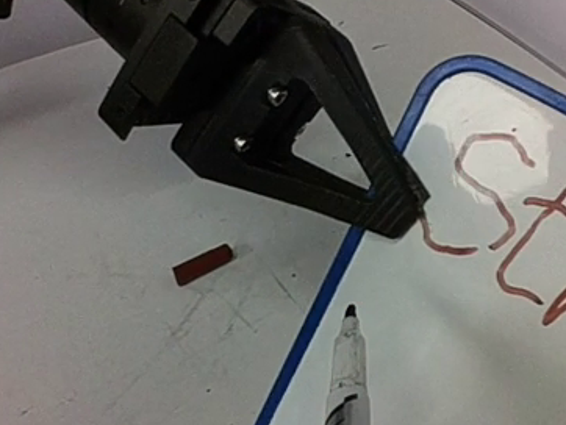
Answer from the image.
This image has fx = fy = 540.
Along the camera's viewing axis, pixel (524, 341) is 17 centimetres out.
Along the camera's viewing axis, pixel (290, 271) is 35 centimetres out.
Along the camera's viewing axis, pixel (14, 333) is 30 centimetres out.
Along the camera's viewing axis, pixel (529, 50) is 65 centimetres out.
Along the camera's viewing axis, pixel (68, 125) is 44 centimetres out.
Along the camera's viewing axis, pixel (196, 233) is 37 centimetres out.
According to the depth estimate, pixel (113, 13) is 19 centimetres from the camera.
